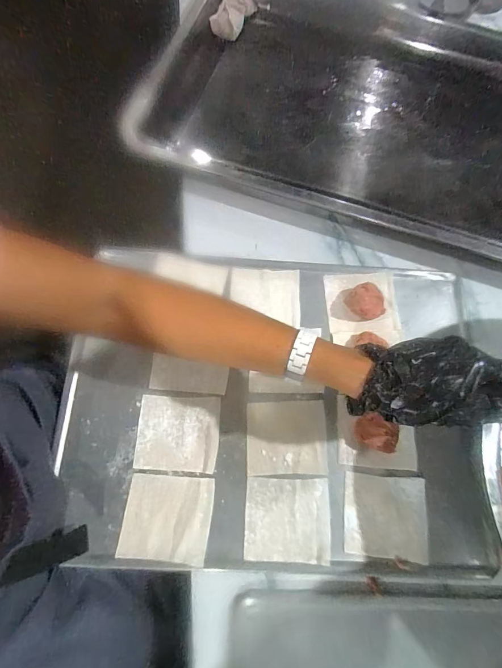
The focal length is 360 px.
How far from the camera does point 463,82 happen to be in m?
0.534

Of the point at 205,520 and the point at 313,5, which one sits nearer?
the point at 205,520

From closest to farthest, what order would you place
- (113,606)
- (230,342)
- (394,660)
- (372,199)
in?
(230,342) < (394,660) < (113,606) < (372,199)

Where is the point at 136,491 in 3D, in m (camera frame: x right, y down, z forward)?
(-0.115, 0.159, 0.380)

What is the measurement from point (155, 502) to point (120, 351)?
0.538 ft

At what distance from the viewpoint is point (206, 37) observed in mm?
537

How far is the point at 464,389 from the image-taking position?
25.2 centimetres

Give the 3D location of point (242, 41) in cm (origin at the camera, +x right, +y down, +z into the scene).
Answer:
(-1.3, -45.5, 54.4)

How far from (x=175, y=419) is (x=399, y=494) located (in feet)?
0.815

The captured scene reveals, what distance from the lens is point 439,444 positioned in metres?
0.388

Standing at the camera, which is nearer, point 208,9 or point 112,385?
point 112,385

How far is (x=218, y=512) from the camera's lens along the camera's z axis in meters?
0.374

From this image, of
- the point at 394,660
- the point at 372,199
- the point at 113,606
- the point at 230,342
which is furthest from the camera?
the point at 372,199

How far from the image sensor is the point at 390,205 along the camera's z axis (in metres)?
0.471

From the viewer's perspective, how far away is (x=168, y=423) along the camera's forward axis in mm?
396

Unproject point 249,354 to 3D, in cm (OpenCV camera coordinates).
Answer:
(0.0, 1.6, 28.6)

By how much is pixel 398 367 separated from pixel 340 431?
0.500 feet

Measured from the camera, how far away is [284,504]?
14.78 inches

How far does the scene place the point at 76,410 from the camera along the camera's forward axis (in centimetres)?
39.6

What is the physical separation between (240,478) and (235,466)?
0.041 feet

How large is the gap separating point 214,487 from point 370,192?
411 millimetres

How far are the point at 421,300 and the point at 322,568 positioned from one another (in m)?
0.316

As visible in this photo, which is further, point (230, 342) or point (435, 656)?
point (435, 656)
